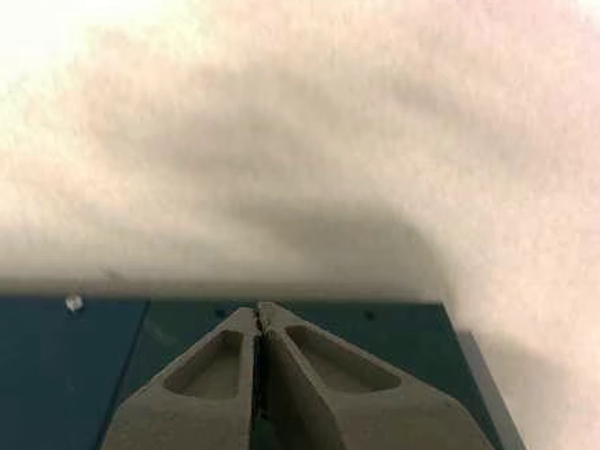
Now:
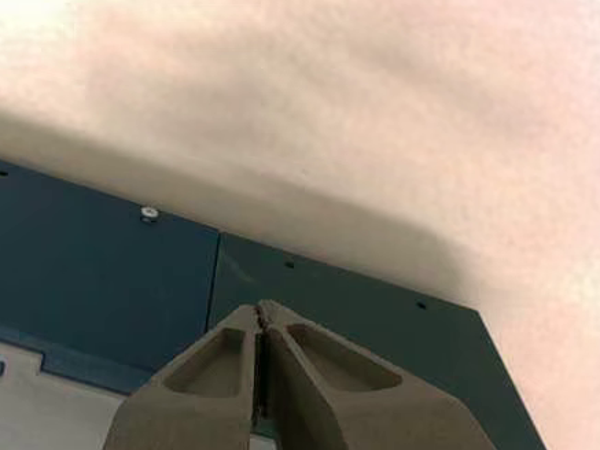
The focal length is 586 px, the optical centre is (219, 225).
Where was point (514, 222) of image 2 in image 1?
[557, 400]
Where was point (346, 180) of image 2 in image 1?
hidden
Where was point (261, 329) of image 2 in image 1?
on the gripper
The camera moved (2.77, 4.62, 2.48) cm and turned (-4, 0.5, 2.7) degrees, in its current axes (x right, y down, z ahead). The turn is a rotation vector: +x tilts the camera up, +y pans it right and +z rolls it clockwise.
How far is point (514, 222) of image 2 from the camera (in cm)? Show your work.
In image 1: (557, 400)
Lens distortion: small
With the camera's turn undone = (557, 400) rotated by (4, -0.5, -2.7) degrees = (551, 340)
Parallax in y = 340 - 222 = 118 px
Pixels from centre = 340 - 225 = 115 px
Depth = (focal length * move down - pixels from centre * move ahead) / parallax = (586 * 4.62 - 115 * 2.48) / 118 = (2707.32 - 285.2) / 118 = 2422.12 / 118 = 20.5 cm
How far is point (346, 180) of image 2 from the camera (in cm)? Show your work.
In image 1: hidden, so can't triangulate
Estimated depth ~ 19.8 cm
